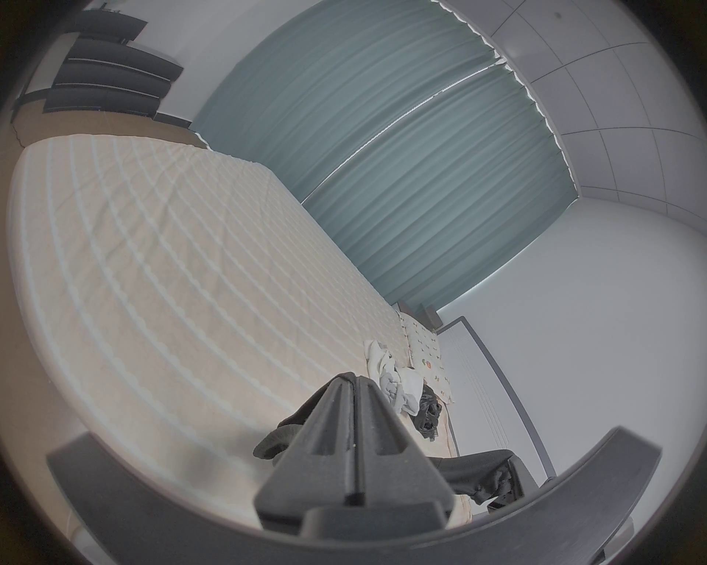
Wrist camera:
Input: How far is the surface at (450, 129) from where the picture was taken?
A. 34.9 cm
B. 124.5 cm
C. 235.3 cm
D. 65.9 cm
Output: B
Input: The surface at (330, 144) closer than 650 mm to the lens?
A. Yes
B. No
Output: B
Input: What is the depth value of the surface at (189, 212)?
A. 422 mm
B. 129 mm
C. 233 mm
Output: A
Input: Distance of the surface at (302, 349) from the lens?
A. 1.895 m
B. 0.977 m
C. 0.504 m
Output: C
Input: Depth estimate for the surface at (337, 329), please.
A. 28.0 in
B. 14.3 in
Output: A
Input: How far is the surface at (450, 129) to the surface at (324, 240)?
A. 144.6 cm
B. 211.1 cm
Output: A
